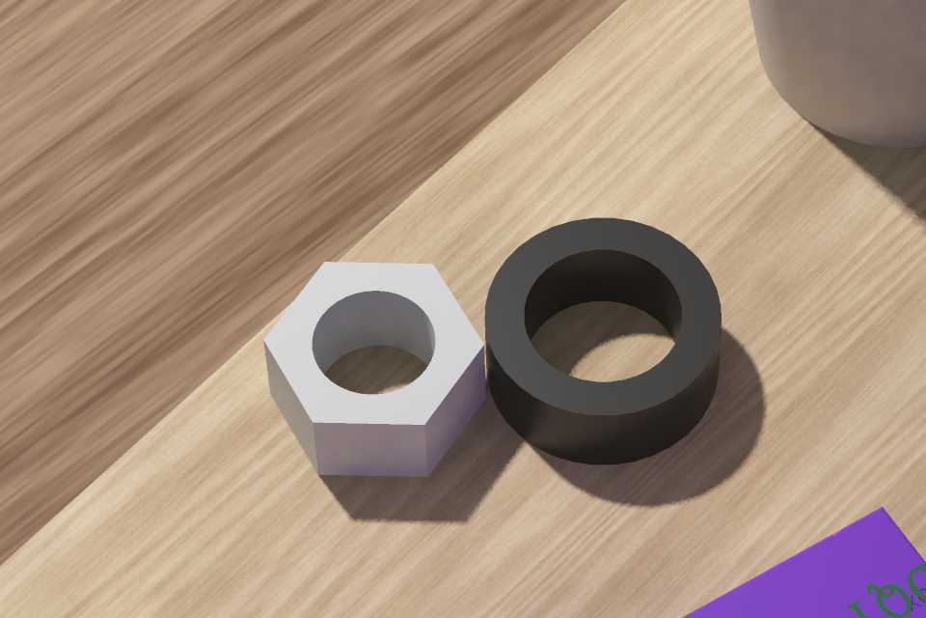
Operator: depth of the nut at pixel (367, 319)
[cm] No need to be exact.
Robot: 78 centimetres, roughly.
Operator: What is the distance between the point at (428, 339) and the point at (286, 337), measured point to point in cm? No need to be exact.
Robot: Roughly 3 centimetres.
Operator: Tell me the distance from the viewpoint to the point at (364, 314). [cm] No need to be exact.
Robot: Looks like 78 centimetres.
Operator: Camera-to-point at (428, 339) range in cm? No need to be exact.
Robot: I'd say 77 centimetres.
